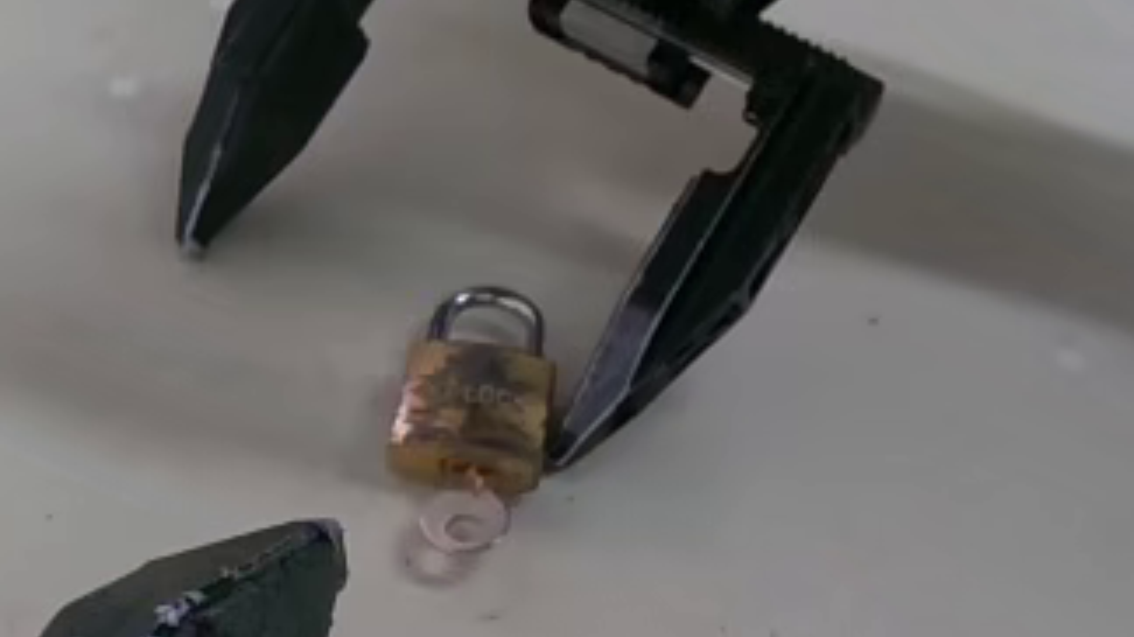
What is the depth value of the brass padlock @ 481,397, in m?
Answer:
approximately 0.218 m
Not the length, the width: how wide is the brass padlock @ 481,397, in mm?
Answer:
approximately 23 mm
